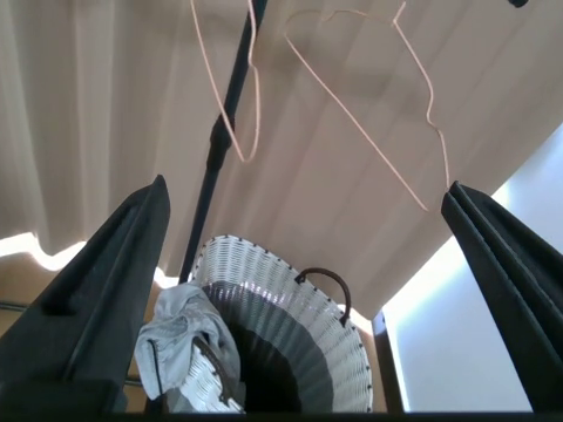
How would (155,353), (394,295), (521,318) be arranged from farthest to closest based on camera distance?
(394,295)
(155,353)
(521,318)

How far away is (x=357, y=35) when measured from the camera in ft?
2.540

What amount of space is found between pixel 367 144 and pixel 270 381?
0.666 metres

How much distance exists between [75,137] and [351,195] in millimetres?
730

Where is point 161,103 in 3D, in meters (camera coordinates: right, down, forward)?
(-0.266, -0.238, 0.840)

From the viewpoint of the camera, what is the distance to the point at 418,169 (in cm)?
104.6

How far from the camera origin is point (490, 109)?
91.1 centimetres

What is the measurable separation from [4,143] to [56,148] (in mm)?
116

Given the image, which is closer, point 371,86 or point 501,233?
point 501,233

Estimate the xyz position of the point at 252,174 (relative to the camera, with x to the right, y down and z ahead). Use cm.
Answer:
(-7.6, -9.8, 101.6)

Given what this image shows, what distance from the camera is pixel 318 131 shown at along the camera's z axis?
0.940 meters

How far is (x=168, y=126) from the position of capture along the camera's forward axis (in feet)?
2.886

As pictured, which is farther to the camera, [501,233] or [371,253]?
[371,253]

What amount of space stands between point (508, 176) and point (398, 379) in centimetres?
67.5

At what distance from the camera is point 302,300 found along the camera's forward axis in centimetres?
86.6

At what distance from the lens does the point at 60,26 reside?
2.298ft

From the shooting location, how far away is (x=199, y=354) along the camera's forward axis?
61.8cm

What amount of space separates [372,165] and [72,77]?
0.739 metres

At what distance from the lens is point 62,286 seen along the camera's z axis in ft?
0.396

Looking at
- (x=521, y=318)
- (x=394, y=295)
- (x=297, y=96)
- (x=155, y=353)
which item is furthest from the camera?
(x=394, y=295)

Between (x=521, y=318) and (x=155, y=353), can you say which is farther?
(x=155, y=353)

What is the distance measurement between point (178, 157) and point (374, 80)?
0.505 meters

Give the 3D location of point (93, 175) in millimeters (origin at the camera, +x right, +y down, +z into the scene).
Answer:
(-488, -93, 981)
